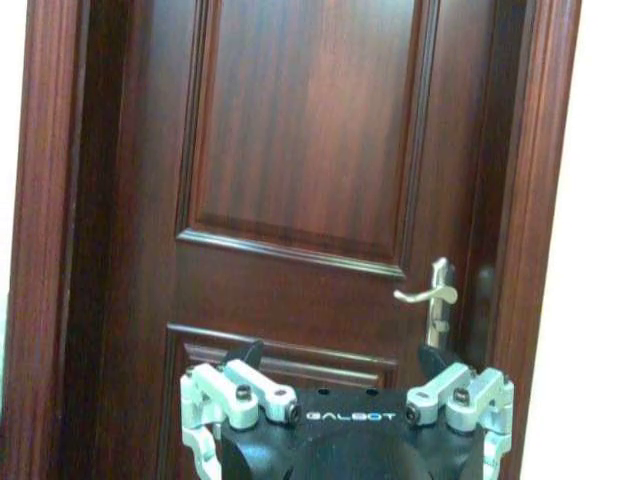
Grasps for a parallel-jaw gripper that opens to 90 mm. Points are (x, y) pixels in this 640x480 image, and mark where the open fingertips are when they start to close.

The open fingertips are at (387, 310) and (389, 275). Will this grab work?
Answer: No

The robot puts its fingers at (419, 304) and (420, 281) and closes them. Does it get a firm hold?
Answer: Yes

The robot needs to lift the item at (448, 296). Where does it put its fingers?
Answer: [[422, 312], [423, 271]]

